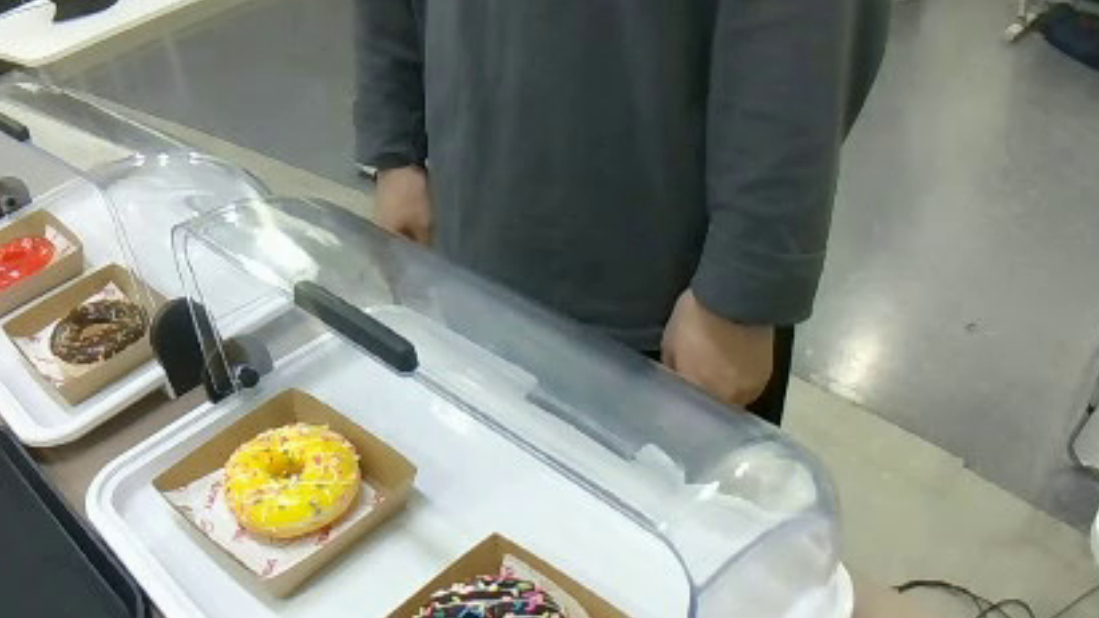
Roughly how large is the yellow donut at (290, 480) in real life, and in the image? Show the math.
True size ≈ 9.3 cm
Opposite edges: (225, 482), (359, 482)
Apparent size = 359 − 225 = 134 px
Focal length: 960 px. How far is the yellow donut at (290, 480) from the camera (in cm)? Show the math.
Depth = focal length × true size ÷ apparent size = 960 × 9.3 ÷ 134 = 66.6 cm
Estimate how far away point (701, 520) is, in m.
0.369
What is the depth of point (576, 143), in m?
0.651
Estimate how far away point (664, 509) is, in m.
0.366
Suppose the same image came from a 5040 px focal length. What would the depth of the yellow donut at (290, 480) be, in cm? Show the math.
Depth = focal length × true size ÷ apparent size = 5040 × 9.3 ÷ 134 = 349.8 cm
